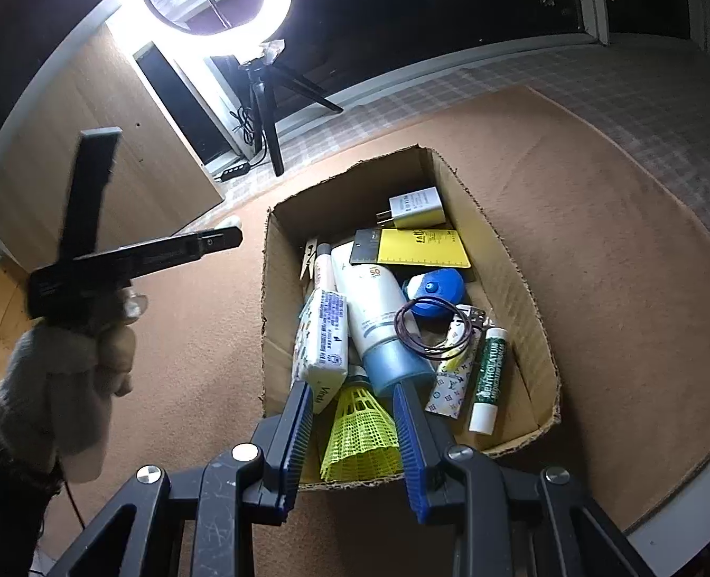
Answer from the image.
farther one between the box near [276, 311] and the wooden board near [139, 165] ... the wooden board
